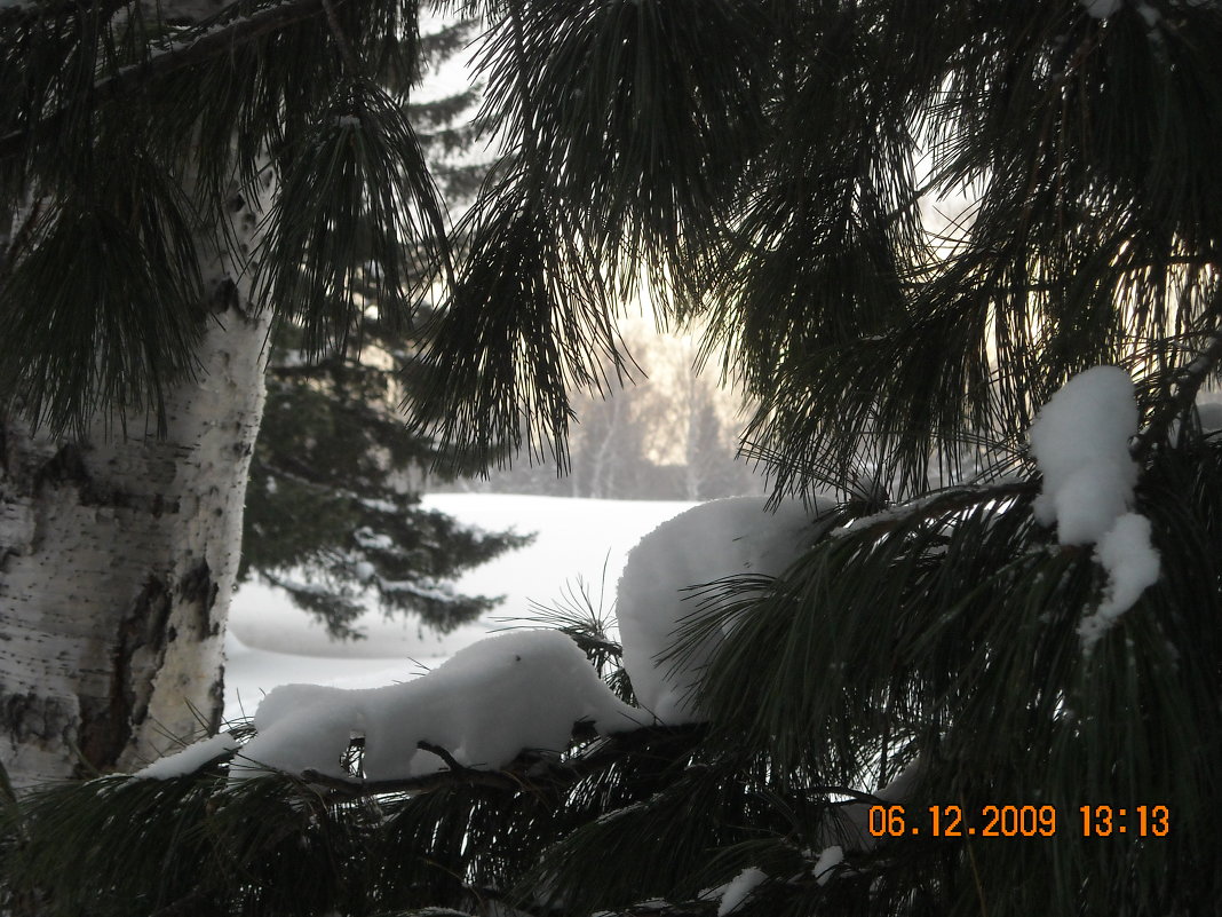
The snow clump on branch near (534, 669) — how long is it? (Unit: centimeters) Answer: 66 cm.
What depth does the camera see the snow clump on branch near (534, 669) at? (Unit: centimeters) Answer: 126 cm.
